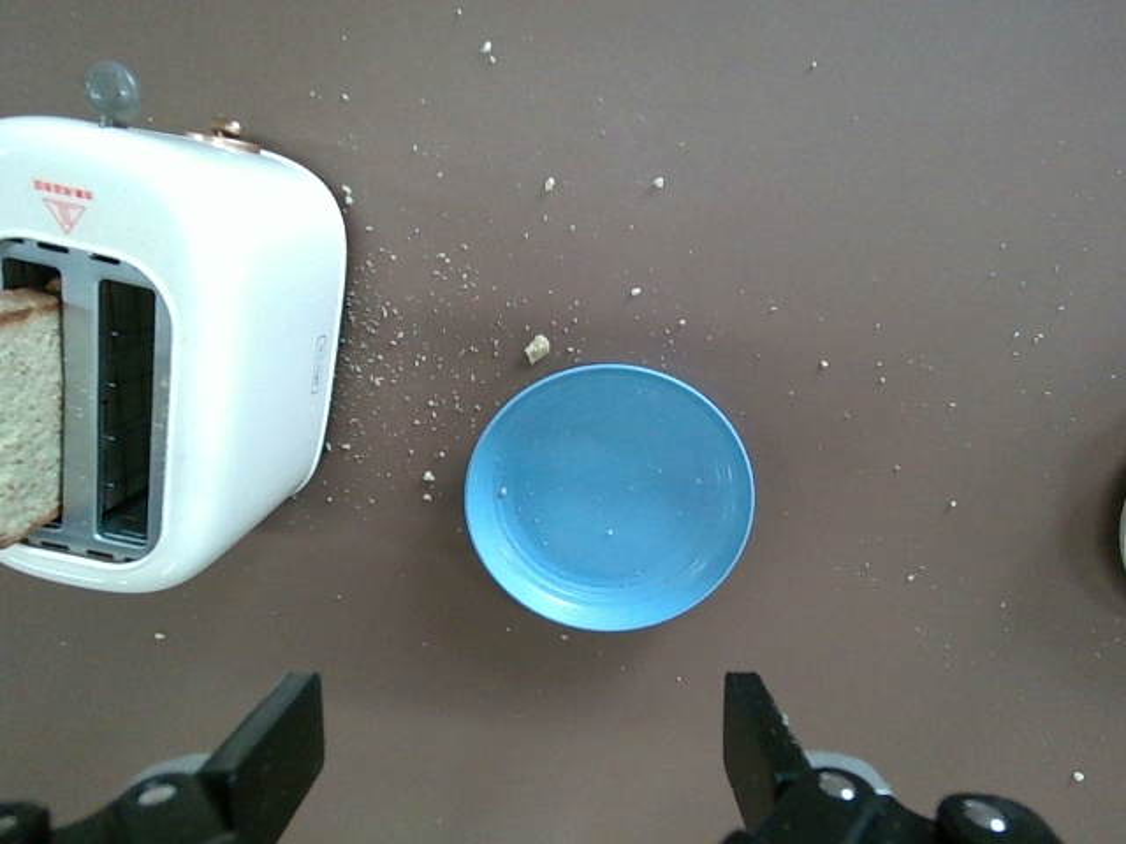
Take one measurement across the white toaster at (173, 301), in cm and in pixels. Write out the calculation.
True size ≈ 21.2 cm
Opposite edges: (173, 136), (173, 584)
Apparent size = 584 − 136 = 448 px
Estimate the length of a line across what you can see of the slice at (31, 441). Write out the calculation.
True size ≈ 11.1 cm
Opposite edges: (31, 291), (31, 531)
Apparent size = 531 − 291 = 240 px
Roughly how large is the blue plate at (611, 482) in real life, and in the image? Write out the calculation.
True size ≈ 19.5 cm
Opposite edges: (467, 497), (753, 497)
Apparent size = 753 − 467 = 286 px
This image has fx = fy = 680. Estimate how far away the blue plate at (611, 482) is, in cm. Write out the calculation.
Depth = focal length × true size / apparent size = 680 × 19.5 / 286 = 46.4 cm
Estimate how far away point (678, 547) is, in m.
0.489
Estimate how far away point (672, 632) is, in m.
0.522
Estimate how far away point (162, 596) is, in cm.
52.1
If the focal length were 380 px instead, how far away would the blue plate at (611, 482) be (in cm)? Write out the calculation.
Depth = focal length × true size / apparent size = 380 × 19.5 / 286 = 25.9 cm
